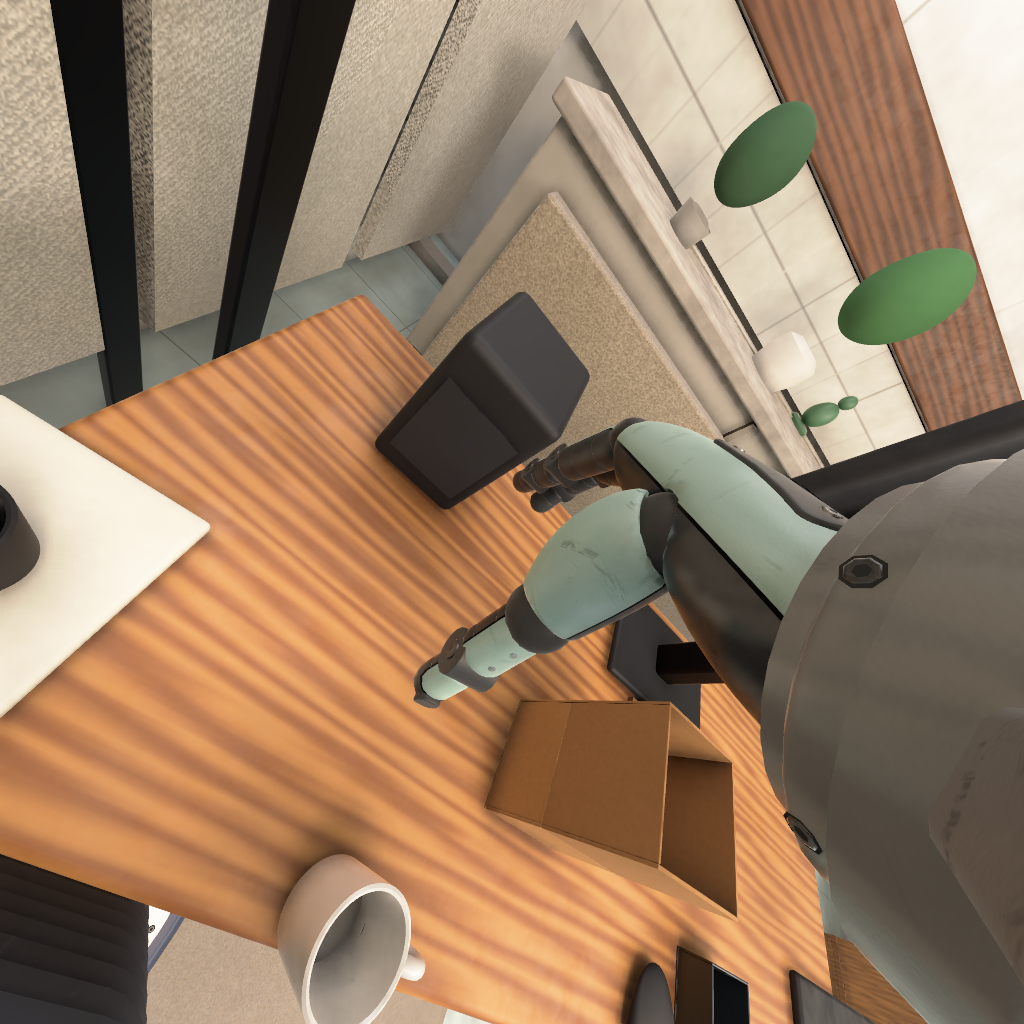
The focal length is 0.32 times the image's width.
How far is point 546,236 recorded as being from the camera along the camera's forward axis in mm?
1058

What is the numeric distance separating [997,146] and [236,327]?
2194mm

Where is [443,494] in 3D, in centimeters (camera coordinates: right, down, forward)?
(-8.8, -2.2, 47.6)

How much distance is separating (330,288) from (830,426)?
2373 millimetres

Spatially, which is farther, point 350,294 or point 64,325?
point 350,294

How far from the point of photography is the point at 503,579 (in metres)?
0.538

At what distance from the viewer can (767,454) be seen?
1326 mm

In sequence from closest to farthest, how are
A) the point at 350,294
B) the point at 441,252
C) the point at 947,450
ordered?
the point at 947,450
the point at 350,294
the point at 441,252

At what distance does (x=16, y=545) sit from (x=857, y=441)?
2.628 m

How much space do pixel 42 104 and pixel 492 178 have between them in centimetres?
183.4

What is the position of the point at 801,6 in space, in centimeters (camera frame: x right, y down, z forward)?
(86.6, -151.2, 111.2)

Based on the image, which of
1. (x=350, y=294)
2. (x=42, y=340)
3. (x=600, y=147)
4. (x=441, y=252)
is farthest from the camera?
(x=441, y=252)

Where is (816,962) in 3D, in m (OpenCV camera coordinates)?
(0.602, 0.891, 0.735)

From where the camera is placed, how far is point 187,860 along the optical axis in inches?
10.29

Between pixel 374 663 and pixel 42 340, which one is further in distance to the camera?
pixel 42 340

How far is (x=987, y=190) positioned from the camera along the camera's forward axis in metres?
1.218

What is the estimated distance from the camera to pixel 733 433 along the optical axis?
129.9 centimetres

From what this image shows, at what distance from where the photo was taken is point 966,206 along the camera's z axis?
1.254m

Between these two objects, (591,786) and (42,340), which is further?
(42,340)

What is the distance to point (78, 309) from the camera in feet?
2.020

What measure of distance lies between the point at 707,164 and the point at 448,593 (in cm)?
189.8

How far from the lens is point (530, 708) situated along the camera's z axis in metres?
0.463

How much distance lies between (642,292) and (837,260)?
0.994 metres
